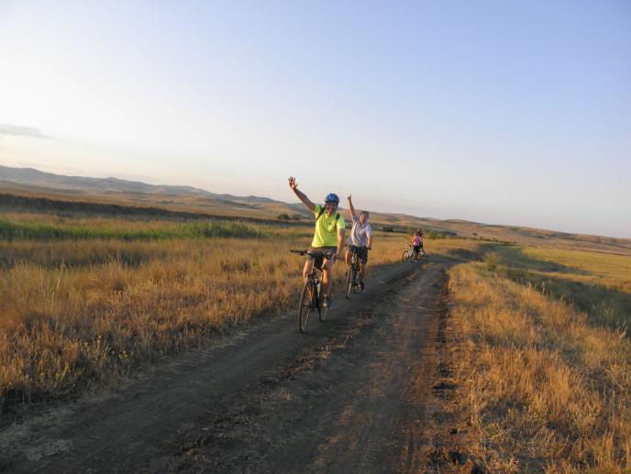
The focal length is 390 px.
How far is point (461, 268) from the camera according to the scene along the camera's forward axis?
23.4m

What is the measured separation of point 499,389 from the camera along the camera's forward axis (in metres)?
5.04

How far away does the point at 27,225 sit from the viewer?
2025cm

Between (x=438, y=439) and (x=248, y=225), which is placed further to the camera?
(x=248, y=225)

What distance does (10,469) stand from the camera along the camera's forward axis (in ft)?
9.65

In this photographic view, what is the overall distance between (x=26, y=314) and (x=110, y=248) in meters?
10.1

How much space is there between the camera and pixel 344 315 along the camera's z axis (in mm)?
9211

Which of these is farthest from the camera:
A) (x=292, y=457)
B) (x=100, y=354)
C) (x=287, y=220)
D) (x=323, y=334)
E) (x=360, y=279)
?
(x=287, y=220)

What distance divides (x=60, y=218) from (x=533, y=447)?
3325cm

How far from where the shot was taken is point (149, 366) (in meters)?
5.16

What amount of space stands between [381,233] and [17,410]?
68.4 m

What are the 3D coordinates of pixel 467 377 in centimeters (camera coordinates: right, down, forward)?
(220, 203, 562)

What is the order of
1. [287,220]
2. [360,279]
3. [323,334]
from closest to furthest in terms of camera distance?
[323,334] → [360,279] → [287,220]

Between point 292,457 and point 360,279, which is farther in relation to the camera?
point 360,279

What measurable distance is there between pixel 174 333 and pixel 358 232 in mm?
7353

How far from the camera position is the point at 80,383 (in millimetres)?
4422

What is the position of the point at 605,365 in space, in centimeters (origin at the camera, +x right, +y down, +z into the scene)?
(498, 220, 666)

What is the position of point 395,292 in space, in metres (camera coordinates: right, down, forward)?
(2.67, 1.86, 12.92)

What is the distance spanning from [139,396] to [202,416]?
34.1 inches

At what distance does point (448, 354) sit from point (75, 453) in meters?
5.56

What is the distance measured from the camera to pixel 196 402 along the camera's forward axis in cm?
428

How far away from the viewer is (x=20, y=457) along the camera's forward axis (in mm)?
3105

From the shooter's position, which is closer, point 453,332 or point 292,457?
point 292,457
